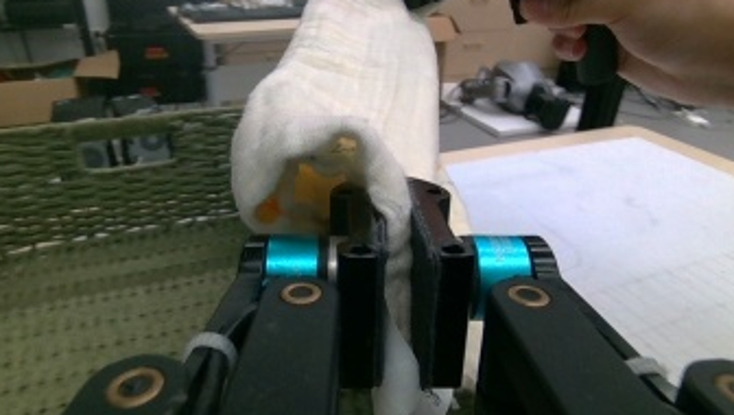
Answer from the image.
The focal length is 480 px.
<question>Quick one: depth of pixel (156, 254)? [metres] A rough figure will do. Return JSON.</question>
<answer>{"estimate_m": 0.42}</answer>
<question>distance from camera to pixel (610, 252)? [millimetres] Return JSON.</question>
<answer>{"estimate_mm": 471}</answer>
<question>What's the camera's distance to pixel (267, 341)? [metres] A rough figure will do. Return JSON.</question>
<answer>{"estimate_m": 0.06}</answer>
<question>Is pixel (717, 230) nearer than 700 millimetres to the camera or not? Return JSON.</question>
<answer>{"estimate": true}</answer>
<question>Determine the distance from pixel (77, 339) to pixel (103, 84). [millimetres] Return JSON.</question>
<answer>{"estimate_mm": 2668}</answer>
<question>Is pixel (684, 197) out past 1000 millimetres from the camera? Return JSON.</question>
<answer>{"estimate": false}</answer>
